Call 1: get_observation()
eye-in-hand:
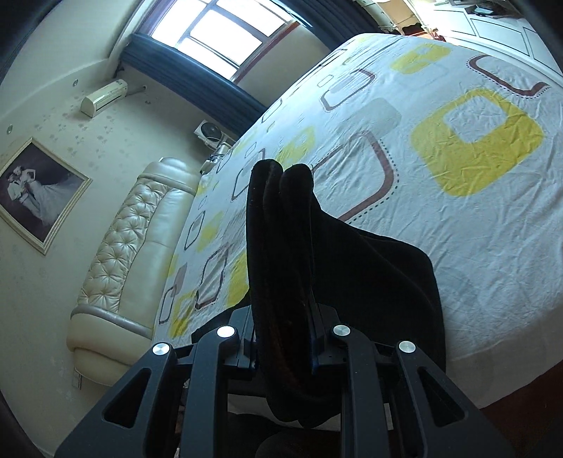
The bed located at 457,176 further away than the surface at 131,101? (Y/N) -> N
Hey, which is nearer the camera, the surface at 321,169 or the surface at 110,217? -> the surface at 321,169
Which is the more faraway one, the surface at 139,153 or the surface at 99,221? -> the surface at 139,153
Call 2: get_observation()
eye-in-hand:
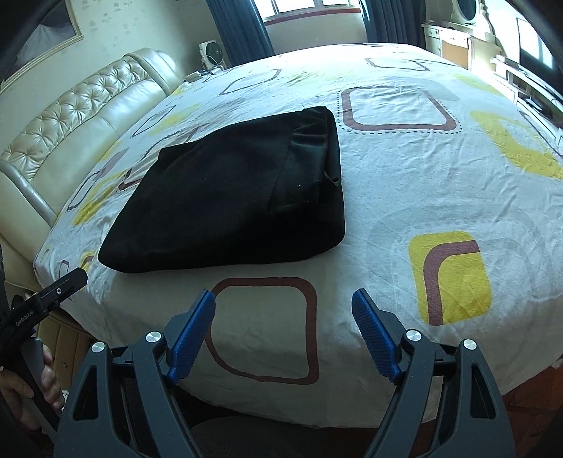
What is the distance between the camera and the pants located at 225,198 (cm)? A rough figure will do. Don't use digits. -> eighteen centimetres
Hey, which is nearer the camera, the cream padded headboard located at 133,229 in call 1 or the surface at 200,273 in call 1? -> the surface at 200,273 in call 1
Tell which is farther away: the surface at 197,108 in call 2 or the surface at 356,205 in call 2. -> the surface at 197,108 in call 2
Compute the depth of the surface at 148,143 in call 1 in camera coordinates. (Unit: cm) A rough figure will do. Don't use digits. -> one hundred ninety-eight centimetres
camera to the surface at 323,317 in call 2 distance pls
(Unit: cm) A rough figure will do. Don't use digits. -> fifteen centimetres
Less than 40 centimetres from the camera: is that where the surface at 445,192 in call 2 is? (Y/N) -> Y
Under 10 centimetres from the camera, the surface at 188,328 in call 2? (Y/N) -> Y
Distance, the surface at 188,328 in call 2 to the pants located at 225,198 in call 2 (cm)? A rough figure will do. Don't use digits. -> thirteen centimetres
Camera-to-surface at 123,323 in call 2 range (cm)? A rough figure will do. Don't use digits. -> twenty centimetres
